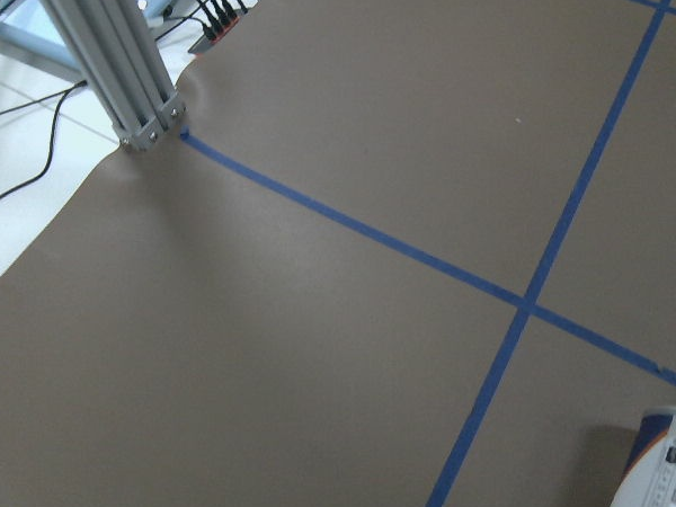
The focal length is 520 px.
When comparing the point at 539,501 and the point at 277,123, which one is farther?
the point at 277,123

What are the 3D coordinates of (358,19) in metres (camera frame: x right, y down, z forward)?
(0.023, -0.257, 0.575)

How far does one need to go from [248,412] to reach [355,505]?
0.100 m

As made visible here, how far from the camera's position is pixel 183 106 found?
0.524m

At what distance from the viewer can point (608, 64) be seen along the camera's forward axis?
52.8 centimetres

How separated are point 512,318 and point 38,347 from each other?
379 millimetres

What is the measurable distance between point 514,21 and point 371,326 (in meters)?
0.377

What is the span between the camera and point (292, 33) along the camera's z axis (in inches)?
22.42

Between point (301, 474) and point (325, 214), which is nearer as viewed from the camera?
point (301, 474)

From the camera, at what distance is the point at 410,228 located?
454mm

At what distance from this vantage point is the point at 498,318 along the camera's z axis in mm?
413

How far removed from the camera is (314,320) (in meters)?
0.419

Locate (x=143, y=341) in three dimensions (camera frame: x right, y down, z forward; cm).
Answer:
(-15.6, 7.1, 41.8)

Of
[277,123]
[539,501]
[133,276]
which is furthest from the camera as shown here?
[277,123]

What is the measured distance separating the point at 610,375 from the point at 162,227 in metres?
0.384

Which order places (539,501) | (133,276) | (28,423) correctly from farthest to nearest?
1. (133,276)
2. (28,423)
3. (539,501)

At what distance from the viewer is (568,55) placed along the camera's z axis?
53.6 cm

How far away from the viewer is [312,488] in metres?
0.364

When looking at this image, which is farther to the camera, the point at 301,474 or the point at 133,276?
the point at 133,276

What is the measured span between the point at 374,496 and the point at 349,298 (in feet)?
0.485

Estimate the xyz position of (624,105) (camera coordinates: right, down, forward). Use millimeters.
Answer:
(275, -142, 504)

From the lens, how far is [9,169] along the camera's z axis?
0.640m
